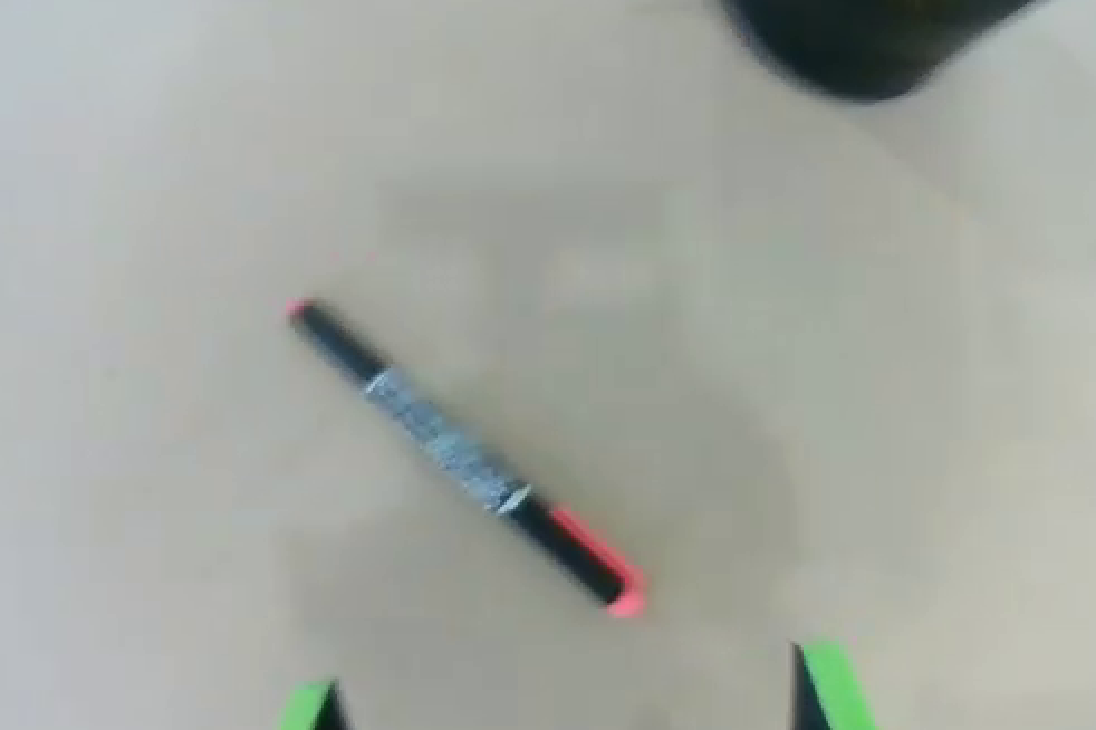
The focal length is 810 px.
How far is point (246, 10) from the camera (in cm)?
21.9
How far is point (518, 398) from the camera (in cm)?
23.9
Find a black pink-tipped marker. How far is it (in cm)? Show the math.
Position in the image: (447, 445)
Edges: (288, 310), (641, 605)
Apparent span = √((641 − 288)² + (605 − 310)²) = 460 px
Real span ≈ 13.8 cm
Distance from the camera = focal length × real span / apparent span = 810 × 13.8 / 460 = 24.3 cm
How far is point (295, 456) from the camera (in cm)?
24.2
